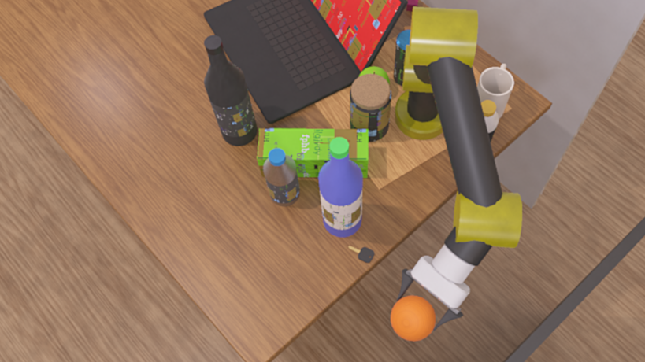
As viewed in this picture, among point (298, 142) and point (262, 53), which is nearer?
point (298, 142)

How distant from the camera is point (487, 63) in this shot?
1489 millimetres

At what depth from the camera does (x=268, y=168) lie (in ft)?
4.114

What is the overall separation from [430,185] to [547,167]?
876 millimetres

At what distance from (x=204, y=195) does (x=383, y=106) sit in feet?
1.317

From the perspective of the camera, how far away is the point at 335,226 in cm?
128.2

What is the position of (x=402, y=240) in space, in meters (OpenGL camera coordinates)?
(0.157, -0.116, -1.331)

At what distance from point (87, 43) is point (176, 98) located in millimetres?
266

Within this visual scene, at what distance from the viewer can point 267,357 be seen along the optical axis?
1232mm

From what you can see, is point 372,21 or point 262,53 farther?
point 262,53

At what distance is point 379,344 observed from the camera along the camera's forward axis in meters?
2.170

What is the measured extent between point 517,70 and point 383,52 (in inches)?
22.23

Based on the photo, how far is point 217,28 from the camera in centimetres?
154.3

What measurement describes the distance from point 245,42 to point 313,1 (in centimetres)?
18.1

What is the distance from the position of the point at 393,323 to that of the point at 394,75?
1.880 ft

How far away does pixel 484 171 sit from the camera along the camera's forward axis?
3.389 feet

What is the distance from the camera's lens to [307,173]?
4.490 feet

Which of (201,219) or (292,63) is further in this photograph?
(292,63)

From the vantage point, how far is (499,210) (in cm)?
103.9

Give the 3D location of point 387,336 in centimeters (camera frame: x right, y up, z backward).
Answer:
(20.6, -49.7, -218.0)

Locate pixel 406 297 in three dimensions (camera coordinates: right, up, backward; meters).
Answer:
(0.139, -0.193, -1.127)
